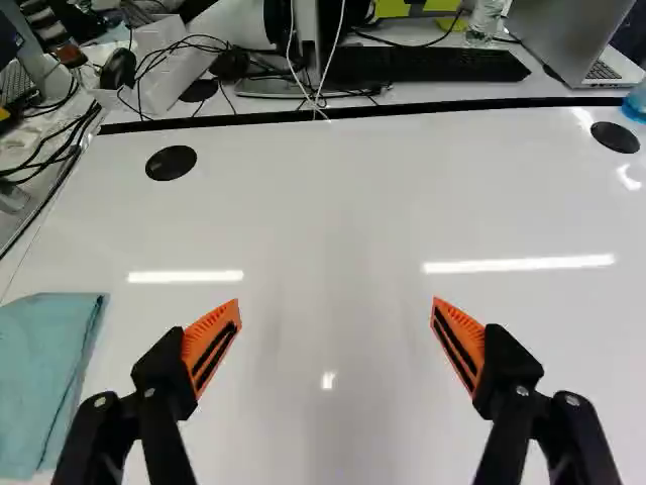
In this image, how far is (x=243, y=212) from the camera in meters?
0.371

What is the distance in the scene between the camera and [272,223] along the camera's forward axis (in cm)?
36.0

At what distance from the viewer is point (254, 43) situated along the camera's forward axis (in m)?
0.549

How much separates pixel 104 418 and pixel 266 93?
22.31 inches

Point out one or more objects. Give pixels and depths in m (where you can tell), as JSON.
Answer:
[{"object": "green towel", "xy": [41, 390]}, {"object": "keyboard", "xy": [435, 66], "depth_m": 0.502}, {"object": "open laptop", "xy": [571, 35], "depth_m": 0.463}]

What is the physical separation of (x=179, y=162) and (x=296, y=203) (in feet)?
0.769

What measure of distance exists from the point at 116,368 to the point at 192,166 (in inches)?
12.58

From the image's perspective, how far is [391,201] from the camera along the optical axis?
1.235 feet

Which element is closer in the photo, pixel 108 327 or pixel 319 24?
pixel 108 327

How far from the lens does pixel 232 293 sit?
0.310 meters

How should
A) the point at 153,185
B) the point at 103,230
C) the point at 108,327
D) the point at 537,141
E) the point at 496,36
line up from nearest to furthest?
the point at 108,327 → the point at 103,230 → the point at 153,185 → the point at 537,141 → the point at 496,36

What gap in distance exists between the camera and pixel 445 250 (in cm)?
33.4

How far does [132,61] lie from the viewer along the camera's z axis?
0.475m

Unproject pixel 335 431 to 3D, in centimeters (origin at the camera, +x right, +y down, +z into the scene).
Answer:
(0.4, 18.1, 24.1)

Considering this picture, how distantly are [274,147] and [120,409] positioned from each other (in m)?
0.426

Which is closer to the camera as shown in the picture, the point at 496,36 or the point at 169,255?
the point at 169,255

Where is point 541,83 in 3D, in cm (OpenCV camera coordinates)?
(45.8, -36.9, 51.1)

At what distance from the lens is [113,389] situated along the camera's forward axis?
259 mm
